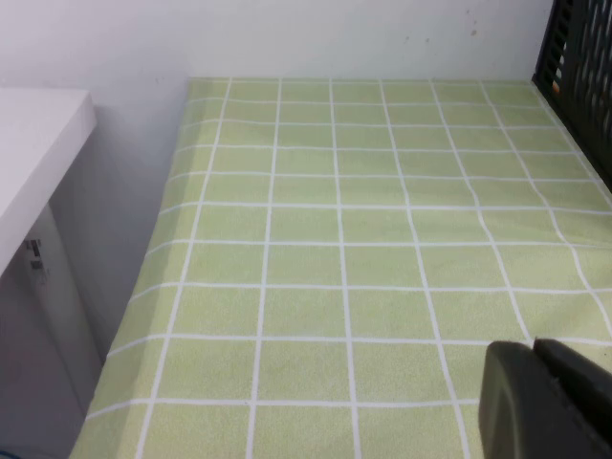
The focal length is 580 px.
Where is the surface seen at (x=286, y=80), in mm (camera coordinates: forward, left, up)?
(581, 22, 154)

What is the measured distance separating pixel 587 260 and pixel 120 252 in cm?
52.3

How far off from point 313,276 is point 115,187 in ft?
1.228

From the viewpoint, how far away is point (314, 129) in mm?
505

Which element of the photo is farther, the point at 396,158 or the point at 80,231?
the point at 80,231

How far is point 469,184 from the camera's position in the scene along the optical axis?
1.446ft

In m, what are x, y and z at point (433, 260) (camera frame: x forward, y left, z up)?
(0.368, -0.079, -0.016)

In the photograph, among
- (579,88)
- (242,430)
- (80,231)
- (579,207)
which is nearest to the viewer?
(242,430)

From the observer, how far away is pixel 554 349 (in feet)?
0.353

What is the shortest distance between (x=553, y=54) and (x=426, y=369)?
0.390 meters

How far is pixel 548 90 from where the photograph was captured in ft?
1.844

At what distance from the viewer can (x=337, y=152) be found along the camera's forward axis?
1.559ft

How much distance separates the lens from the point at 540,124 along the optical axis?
1.711 ft

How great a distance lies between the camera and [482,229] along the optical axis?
39.5 cm

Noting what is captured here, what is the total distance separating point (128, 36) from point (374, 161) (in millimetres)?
268

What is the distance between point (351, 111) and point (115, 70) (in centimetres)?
23.3

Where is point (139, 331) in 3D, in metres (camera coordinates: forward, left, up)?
(0.315, 0.091, -0.052)

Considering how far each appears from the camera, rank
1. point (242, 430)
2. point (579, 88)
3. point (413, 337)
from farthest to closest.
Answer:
point (579, 88)
point (413, 337)
point (242, 430)

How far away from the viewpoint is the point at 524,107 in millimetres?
548

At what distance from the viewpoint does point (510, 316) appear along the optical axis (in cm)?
33.1

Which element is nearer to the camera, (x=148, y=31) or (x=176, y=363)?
(x=176, y=363)

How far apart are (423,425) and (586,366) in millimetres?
185

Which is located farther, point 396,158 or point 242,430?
point 396,158
